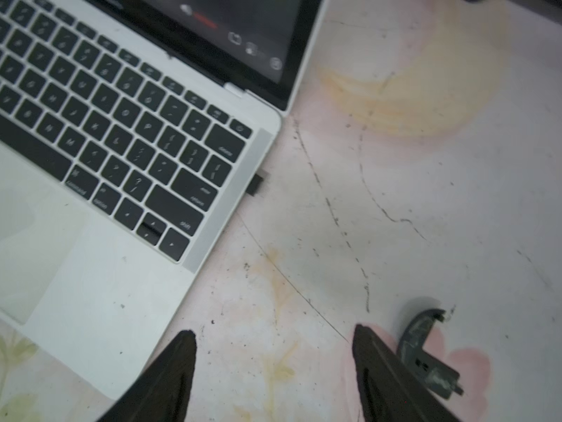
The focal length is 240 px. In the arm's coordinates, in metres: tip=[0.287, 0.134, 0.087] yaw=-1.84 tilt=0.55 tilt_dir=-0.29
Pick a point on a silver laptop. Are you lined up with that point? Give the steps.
Silver laptop: pixel (112, 109)
Going straight down, the gripper lands at: (272, 291)
Error right in the image ≈ -0.116 m
Error up in the image ≈ 0.120 m
Image right, in the arm's axes = (cos(yaw), sin(yaw)) = (cos(-1.84), sin(-1.84)) = (-0.266, -0.964)
Image up, in the arm's axes = (-sin(yaw), cos(yaw)) = (0.964, -0.266)
Move = error right × image right + error up × image up = -0.116 × (-0.266, -0.964) + 0.120 × (0.964, -0.266) = (0.147, 0.080) m
Goal = tip + move = (0.287, 0.134) + (0.147, 0.080) = (0.434, 0.214) m
Length of the move = √(0.147² + 0.080²) = 0.167 m
Lined up (within 0.02 m)? 0.167 ≥ 0.02, so no
